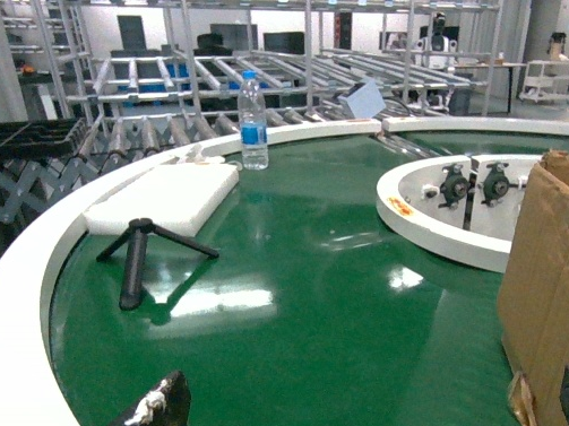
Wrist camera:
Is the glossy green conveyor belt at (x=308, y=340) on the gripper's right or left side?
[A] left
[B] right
A
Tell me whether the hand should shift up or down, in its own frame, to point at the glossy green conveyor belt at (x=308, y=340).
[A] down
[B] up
A
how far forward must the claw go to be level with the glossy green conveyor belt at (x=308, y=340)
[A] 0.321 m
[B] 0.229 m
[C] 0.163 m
A
